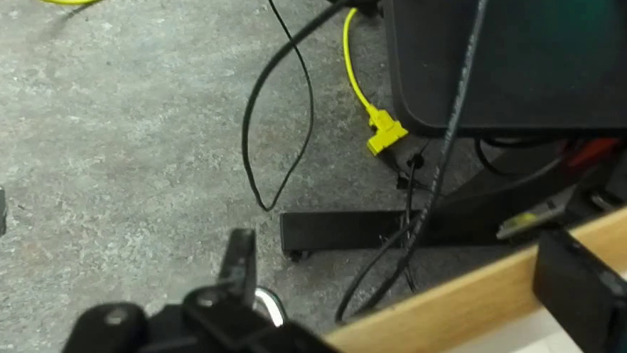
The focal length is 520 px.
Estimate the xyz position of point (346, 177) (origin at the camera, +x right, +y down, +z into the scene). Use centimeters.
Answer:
(6.8, 0.2, 108.7)

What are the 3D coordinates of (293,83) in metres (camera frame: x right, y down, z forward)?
(-0.044, -0.204, 1.147)

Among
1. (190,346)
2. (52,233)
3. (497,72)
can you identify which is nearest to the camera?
(190,346)

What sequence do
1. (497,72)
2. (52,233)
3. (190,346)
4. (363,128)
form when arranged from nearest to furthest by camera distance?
(190,346), (497,72), (52,233), (363,128)

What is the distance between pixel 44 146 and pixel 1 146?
0.082 meters

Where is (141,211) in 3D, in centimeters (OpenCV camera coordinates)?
(-33.6, 6.7, 100.4)

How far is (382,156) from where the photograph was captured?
1.107 m

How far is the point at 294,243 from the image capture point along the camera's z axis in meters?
0.999

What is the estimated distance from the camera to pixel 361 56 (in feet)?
3.890

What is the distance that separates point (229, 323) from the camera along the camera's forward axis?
0.348 ft

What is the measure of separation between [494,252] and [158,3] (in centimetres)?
89.6

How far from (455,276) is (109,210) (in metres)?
0.684

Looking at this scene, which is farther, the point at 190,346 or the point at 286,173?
the point at 286,173

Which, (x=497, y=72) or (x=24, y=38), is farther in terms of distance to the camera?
(x=24, y=38)

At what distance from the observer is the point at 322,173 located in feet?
3.557

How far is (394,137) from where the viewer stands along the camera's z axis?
3.588 ft

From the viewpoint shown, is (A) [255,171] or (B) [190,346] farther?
(A) [255,171]

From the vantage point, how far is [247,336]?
0.318ft

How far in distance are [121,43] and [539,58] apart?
1024 mm

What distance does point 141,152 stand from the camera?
1.040m

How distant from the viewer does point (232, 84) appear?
1.114 meters

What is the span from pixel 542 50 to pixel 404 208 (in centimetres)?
81.7

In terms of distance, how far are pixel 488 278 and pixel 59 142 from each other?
1037 millimetres
